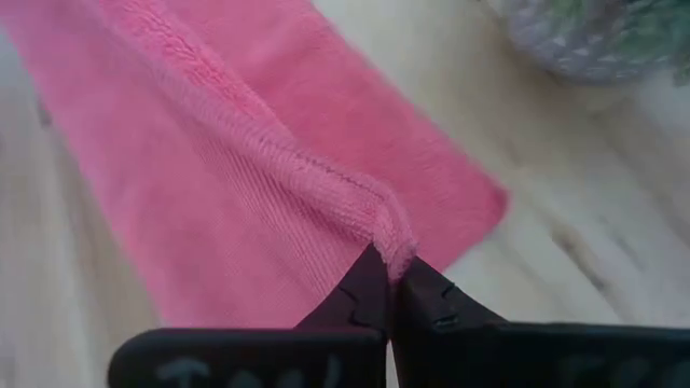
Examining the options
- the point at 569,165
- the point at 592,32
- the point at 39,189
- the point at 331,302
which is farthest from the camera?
the point at 39,189

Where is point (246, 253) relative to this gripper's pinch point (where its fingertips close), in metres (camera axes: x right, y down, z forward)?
(-0.056, 0.007, 0.048)

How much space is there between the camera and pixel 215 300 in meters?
0.153

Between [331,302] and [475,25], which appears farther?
[475,25]

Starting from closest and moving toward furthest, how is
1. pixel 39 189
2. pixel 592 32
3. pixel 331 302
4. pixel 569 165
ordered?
pixel 331 302
pixel 592 32
pixel 569 165
pixel 39 189

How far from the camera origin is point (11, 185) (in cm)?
18.8

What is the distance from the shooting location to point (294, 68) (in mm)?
196

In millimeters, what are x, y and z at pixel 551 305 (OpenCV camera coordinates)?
(85, 46, 145)

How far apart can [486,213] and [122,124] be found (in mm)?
191

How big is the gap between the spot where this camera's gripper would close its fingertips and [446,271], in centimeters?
5.7

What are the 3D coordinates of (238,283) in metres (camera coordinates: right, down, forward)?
(-0.047, 0.039, 0.153)

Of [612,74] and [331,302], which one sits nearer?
[331,302]

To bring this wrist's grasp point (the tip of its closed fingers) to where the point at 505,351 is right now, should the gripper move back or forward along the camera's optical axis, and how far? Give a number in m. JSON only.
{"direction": "back", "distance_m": 0.072}

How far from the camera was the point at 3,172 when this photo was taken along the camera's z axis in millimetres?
191

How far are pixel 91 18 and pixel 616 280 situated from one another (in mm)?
303

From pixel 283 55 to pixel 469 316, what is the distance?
0.181 metres

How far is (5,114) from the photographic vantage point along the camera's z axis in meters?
0.205

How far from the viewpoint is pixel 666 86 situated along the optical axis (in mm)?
174

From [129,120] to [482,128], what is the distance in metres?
0.184

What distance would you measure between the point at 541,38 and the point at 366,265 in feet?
0.461

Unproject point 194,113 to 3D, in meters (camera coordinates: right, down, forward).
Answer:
(-0.076, -0.041, 0.175)

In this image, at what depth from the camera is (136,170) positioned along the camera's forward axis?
177 millimetres

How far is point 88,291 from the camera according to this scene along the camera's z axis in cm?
16.4

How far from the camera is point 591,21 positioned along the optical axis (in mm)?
129

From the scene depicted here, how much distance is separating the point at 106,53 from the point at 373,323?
22.3 cm

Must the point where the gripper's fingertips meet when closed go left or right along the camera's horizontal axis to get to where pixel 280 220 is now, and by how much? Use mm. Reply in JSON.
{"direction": "left", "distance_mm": 40}

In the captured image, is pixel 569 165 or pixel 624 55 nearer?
pixel 624 55
